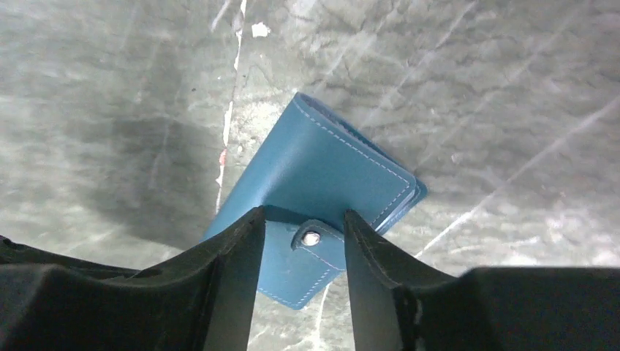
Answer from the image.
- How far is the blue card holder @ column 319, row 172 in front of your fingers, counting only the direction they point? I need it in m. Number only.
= 0.008
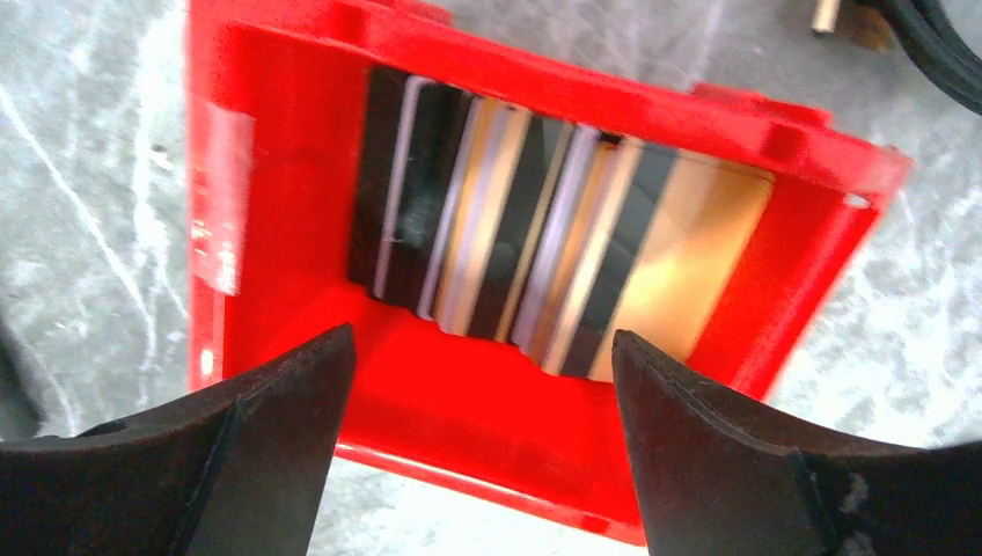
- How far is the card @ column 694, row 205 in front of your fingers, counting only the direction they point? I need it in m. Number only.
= 0.044
